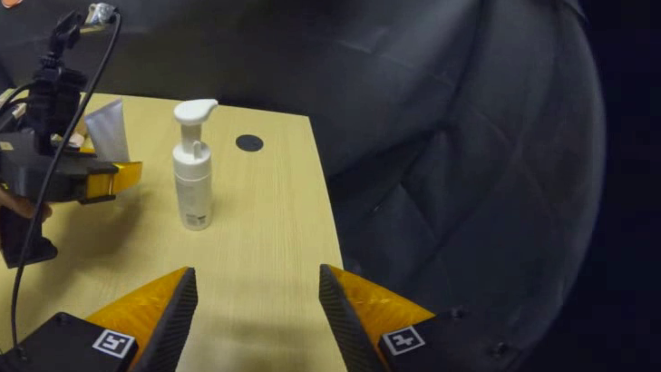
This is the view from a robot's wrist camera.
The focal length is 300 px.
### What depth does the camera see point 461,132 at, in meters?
0.843 m

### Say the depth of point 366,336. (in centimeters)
9.7 cm

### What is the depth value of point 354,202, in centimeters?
108.3 cm

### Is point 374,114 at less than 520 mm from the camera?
no

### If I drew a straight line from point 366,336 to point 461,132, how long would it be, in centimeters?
87.4 cm

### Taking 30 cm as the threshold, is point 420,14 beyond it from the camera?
yes

